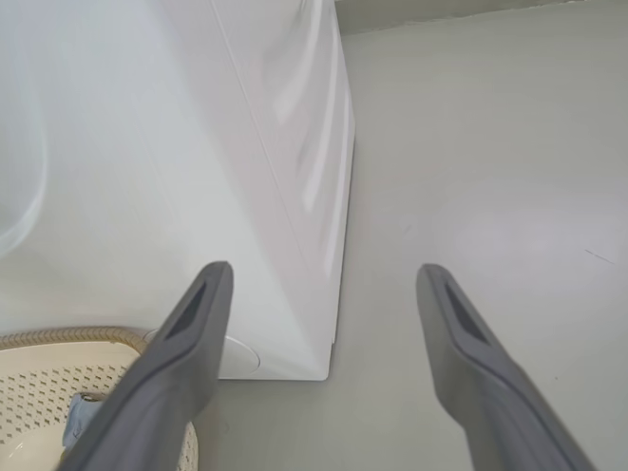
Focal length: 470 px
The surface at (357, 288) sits 22.1 inches from the camera.
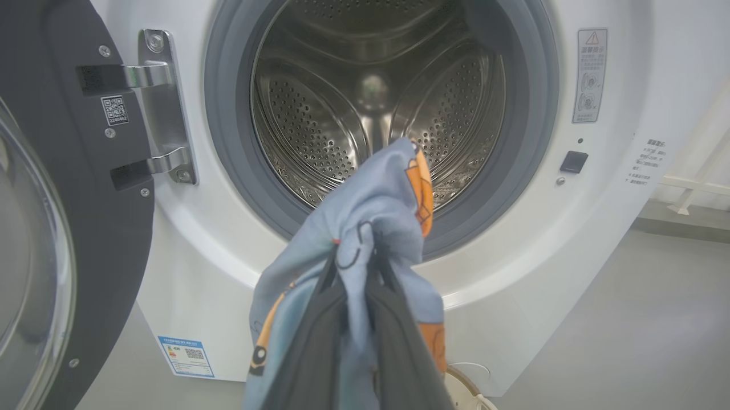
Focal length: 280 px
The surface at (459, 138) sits 24.7 inches from the camera.
